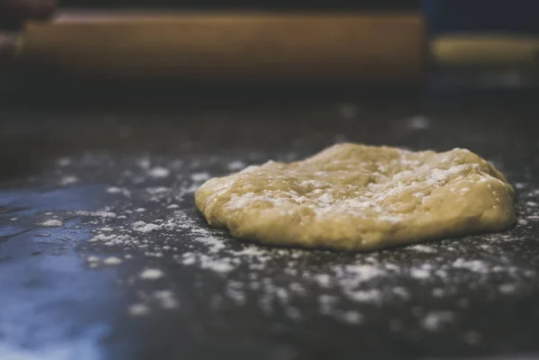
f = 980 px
the flattened dough at column 359, row 197 tip-to-tip length (centimeters)	12.3
the flattened dough at column 359, row 197 observed depth (centimeters)	39.0
the rolling pin at column 232, row 47 distance from viewpoint (centimeters)	66.8
